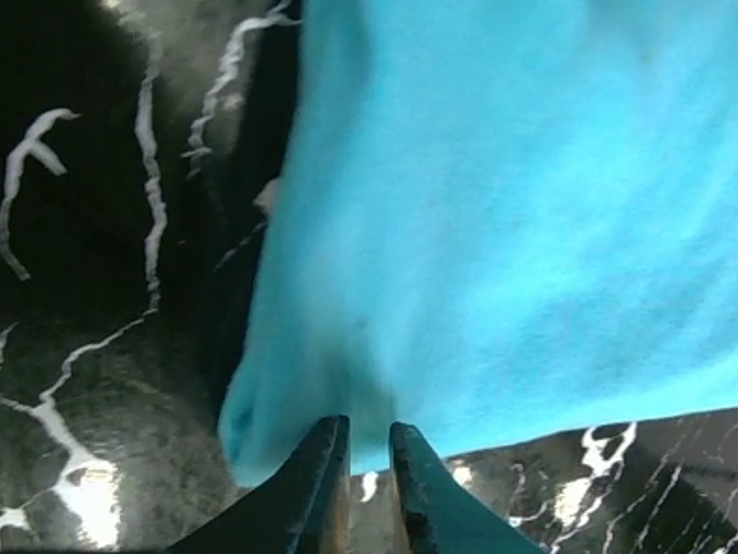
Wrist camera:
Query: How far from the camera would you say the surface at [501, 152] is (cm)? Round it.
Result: 14 centimetres
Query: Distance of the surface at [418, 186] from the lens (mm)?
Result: 136 millimetres
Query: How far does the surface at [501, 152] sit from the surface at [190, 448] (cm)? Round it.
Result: 9 centimetres
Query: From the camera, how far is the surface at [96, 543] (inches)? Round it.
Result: 6 inches
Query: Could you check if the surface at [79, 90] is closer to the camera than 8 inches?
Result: Yes
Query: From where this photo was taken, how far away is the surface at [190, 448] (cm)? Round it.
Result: 15 centimetres
